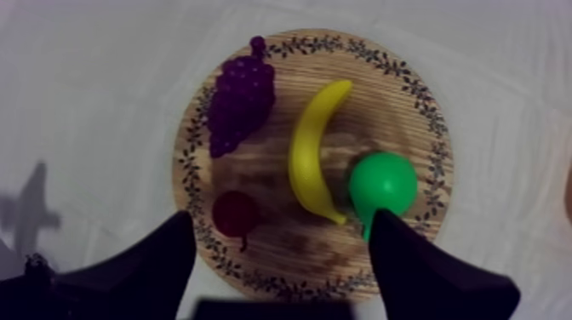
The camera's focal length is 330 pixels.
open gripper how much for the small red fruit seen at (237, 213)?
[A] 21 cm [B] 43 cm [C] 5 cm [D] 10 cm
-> [C] 5 cm
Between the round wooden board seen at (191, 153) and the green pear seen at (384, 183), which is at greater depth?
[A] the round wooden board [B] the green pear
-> [A] the round wooden board
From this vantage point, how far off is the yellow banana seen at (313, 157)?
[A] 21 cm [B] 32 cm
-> [B] 32 cm
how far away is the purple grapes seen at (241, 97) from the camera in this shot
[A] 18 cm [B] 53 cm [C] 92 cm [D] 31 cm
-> [D] 31 cm
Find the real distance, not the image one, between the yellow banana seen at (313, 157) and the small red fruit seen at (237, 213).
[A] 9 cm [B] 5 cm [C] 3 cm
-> [A] 9 cm
